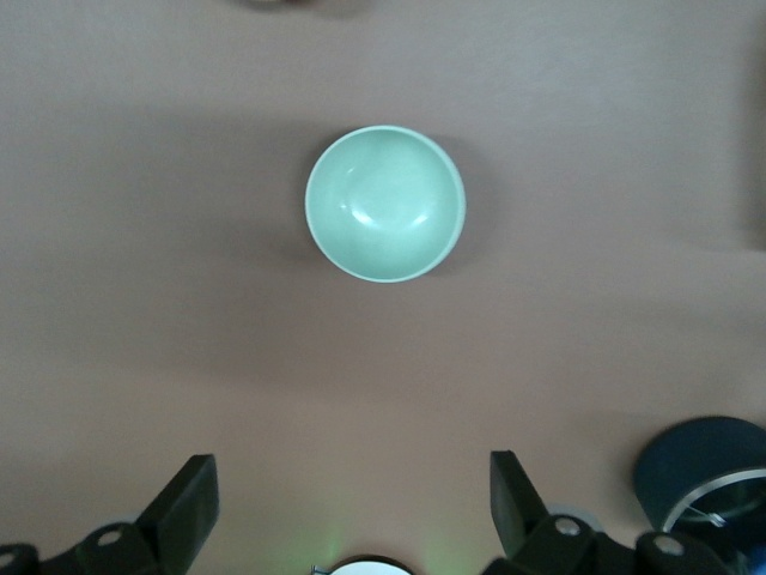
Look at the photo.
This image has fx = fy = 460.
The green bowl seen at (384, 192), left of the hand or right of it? right
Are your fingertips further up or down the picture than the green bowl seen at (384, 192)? down
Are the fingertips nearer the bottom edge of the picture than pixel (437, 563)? no
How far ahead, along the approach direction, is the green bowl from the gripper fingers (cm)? 27.7
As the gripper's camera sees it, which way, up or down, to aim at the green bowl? up
